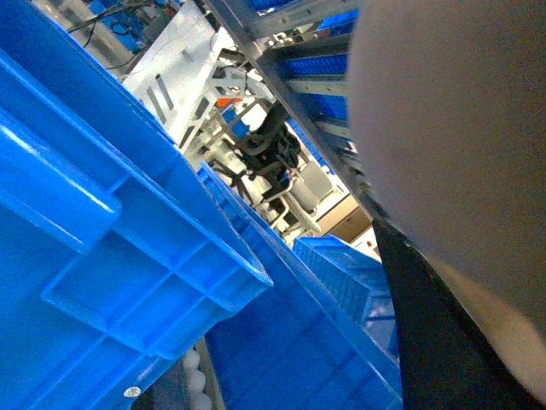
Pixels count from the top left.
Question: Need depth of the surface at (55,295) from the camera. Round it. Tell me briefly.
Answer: Depth: 16 cm.

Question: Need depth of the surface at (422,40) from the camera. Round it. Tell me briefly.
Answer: Depth: 6 cm.

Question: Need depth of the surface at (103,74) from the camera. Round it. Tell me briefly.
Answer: Depth: 52 cm.

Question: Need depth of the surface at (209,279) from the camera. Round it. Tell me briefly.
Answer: Depth: 21 cm.

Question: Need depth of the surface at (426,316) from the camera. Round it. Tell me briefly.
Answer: Depth: 8 cm.

